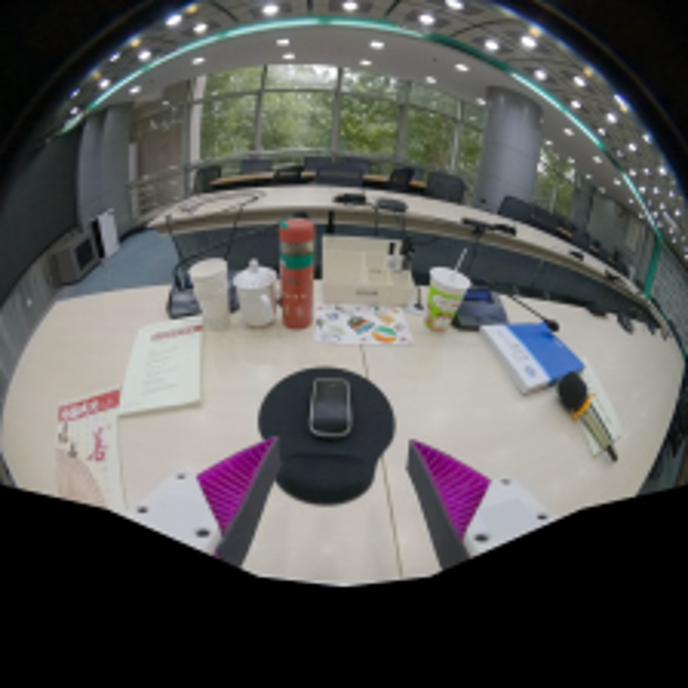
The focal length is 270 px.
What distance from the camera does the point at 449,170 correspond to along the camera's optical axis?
4177mm

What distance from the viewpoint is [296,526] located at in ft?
0.898

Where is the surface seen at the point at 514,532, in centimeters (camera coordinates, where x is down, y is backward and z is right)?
(6.2, -5.6, 5.6)

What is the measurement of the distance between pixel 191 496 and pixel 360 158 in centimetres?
531.2

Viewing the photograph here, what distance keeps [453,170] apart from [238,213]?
470.3 cm

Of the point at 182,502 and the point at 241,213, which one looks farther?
the point at 241,213

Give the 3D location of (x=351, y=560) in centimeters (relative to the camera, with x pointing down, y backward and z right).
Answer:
(26.3, -24.4, 0.9)

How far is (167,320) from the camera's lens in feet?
1.818

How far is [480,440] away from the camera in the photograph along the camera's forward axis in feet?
1.264

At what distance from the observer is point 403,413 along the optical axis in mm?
425

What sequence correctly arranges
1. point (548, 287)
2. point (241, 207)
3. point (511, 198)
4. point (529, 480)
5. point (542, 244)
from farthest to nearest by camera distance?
point (511, 198) > point (548, 287) > point (542, 244) > point (241, 207) > point (529, 480)

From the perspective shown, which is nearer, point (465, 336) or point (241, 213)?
point (465, 336)

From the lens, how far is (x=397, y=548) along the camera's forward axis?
0.845 feet

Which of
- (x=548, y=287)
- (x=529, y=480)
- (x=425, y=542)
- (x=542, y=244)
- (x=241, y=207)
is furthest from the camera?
(x=548, y=287)

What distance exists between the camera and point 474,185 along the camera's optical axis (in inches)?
151.20

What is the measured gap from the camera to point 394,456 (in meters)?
0.364

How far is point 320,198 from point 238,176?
218.6 centimetres

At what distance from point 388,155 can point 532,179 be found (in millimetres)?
2662

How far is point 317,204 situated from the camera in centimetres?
148.5

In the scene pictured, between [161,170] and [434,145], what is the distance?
520.1cm

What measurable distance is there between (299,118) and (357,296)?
4.819 meters

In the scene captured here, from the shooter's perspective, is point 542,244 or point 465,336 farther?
point 542,244

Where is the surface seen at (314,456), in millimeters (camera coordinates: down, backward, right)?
(154, -344, -40)
